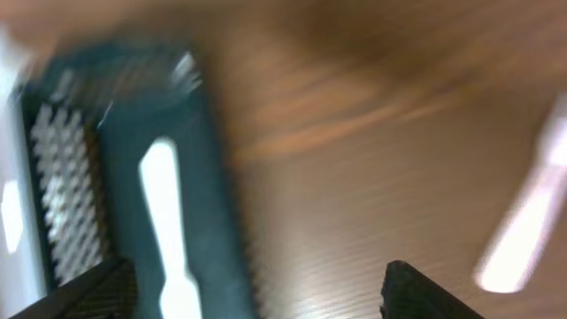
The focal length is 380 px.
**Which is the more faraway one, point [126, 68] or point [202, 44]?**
point [202, 44]

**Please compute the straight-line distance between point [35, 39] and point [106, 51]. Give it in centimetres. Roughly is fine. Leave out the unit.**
16

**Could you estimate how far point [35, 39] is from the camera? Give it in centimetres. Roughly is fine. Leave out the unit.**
33

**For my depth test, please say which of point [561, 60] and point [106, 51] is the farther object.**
point [561, 60]

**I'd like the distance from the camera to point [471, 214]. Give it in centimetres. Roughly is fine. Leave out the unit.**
29

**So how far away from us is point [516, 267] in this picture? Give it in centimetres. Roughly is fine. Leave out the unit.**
29

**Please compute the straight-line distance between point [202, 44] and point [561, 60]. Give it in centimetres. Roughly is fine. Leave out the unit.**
28

